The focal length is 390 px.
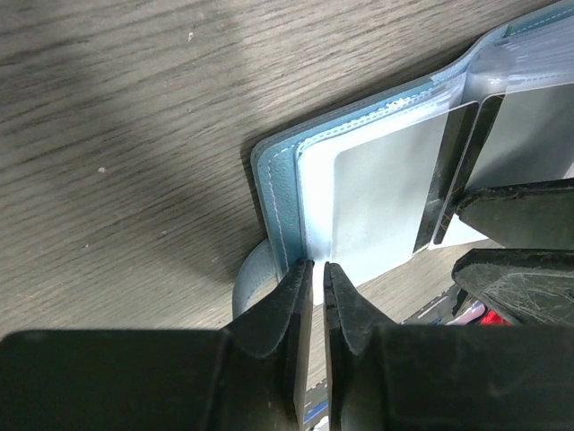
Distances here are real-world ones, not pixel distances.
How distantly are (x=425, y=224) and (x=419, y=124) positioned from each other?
61 millimetres

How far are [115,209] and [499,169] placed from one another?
0.14m

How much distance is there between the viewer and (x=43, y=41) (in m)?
0.06

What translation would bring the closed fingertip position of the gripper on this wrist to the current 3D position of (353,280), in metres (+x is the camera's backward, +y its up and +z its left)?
(-0.023, -0.010, -0.019)

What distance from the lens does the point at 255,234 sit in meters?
0.13

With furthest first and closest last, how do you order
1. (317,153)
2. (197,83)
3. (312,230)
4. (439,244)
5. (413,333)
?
(439,244)
(312,230)
(317,153)
(197,83)
(413,333)

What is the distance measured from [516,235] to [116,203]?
0.15 m

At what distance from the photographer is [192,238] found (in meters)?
0.11

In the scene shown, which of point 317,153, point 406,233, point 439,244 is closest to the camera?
point 317,153

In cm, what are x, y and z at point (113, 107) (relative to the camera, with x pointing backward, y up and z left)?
(-7.6, 2.0, 3.3)

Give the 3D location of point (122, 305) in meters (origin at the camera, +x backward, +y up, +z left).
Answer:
(-0.114, -0.026, 0.047)

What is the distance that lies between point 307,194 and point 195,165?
3.6cm

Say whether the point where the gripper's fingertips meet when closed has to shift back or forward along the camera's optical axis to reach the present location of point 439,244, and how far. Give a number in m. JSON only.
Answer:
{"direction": "forward", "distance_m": 0.034}

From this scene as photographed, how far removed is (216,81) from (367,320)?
0.06 metres

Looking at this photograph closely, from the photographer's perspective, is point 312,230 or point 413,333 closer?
point 413,333

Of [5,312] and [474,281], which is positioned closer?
[5,312]

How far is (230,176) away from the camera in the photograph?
10.4 centimetres

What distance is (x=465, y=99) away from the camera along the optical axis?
0.396 ft

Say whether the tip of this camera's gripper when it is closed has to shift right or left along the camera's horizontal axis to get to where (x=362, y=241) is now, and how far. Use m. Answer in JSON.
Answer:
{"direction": "right", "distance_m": 0.019}

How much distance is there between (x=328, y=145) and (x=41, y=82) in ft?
0.22

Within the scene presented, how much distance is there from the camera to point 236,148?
99mm

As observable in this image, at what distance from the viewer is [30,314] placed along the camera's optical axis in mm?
98

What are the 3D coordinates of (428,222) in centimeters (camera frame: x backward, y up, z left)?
(-16.2, -0.3, -6.1)

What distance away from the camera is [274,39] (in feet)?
0.28

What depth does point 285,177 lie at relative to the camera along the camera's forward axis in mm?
111

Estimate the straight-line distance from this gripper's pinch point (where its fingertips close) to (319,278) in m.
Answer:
0.01
